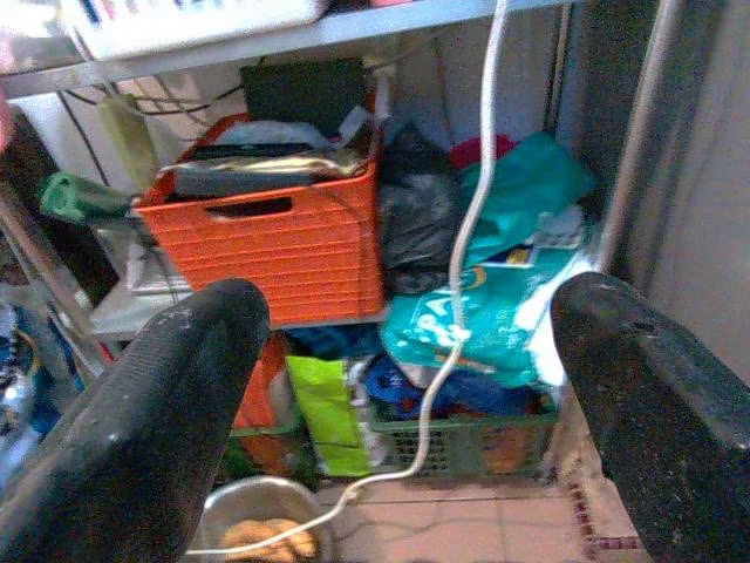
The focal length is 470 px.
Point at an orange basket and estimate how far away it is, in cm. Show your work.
Location: (302, 241)
Edge pixels: (168, 252), (376, 239)
Size in pixels = sqrt((376 - 168)^2 + (252 - 239)^2) = 208 px
True size: about 26.4 cm
Depth = focal length * true size / size in pixels = 470 * 26.4 / 208 = 59.7 cm
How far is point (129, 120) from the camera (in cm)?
78.0
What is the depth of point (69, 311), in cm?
72.6
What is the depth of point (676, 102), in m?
0.512
